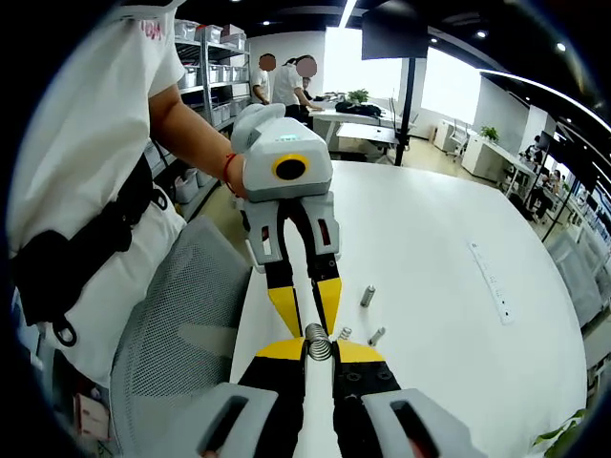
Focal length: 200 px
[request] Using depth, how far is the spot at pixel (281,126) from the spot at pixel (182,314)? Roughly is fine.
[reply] Close to 30 centimeters.
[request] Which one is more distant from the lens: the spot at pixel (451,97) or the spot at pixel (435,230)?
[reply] The spot at pixel (451,97) lies farther out.
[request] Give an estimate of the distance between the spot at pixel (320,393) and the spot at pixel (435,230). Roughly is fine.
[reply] 51 centimeters
